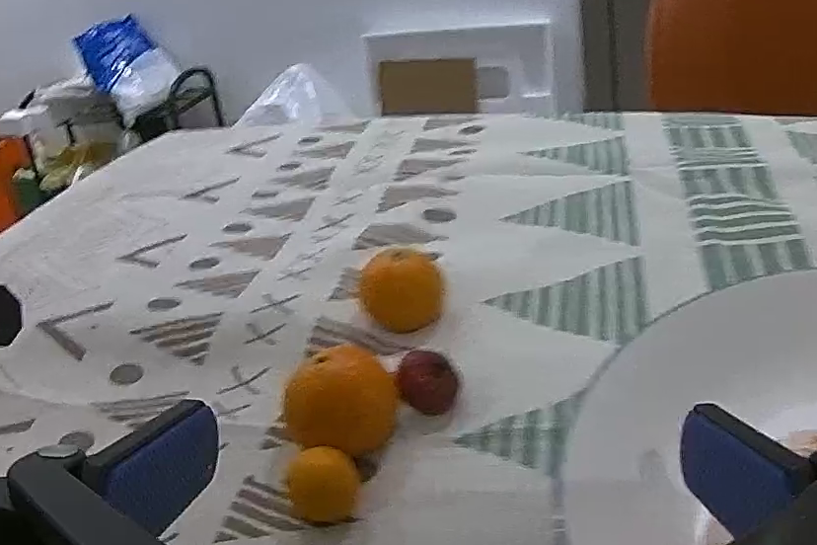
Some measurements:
Prompt: Which half of the photo, left or right, would you crop off to keep the part of the white plate seen at (801,340)?
Response: left

Prompt: If you cut the photo in half but wanted to keep the part of the white plate seen at (801,340), which half would you throw away, left or right?
Response: left

